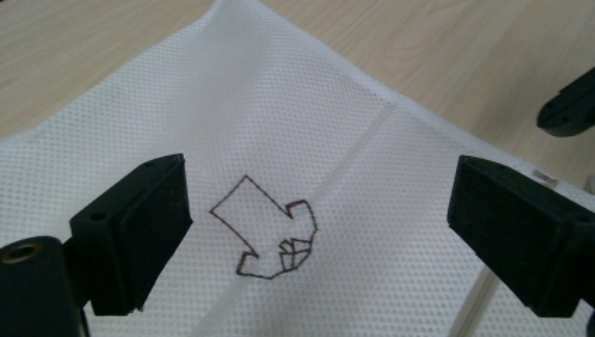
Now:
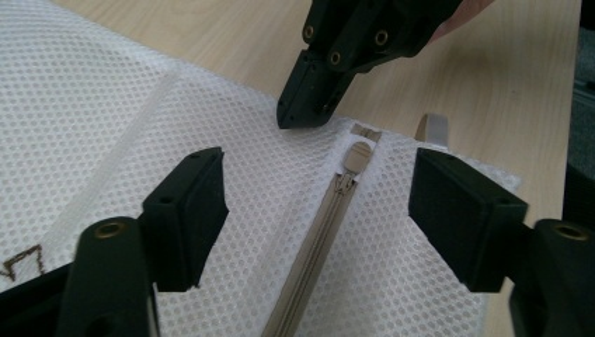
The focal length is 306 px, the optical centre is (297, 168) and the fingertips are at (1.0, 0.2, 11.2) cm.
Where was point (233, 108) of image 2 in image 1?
[435, 136]
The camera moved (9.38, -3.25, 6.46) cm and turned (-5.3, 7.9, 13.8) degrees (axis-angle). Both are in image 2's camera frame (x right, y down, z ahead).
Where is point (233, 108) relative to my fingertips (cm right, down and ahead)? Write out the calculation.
In image 1: (435, 136)
Lens distortion: small
Without the rotation = (435, 136) rotated by (5.3, -7.9, -13.8) degrees = (375, 83)
Shift in x = 375 - 233 = 142 px
Pixels from centre = 375 - 297 = 78 px
Depth = (focal length · move right - pixels from centre · move ahead) / shift = (306 · 9.38 - 78 · 6.46) / 142 = (2870.28 - 503.88) / 142 = 2366.4 / 142 = 16.7 cm
Right of the camera = (x - centre x) · depth / focal length = (233 - 297) · 16.7 / 306 = -3.5 cm
Down from the camera = (y - centre y) · depth / focal length = (108 - 168) · 16.7 / 306 = -3.3 cm
Offset = (right, down, depth) - fingertips = (-3.5, -3.3, 16.7) - (1.0, 0.2, 11.2) = (-4.5, -3.5, 5.5) cm
Would the fingertips close on that exact spot? no
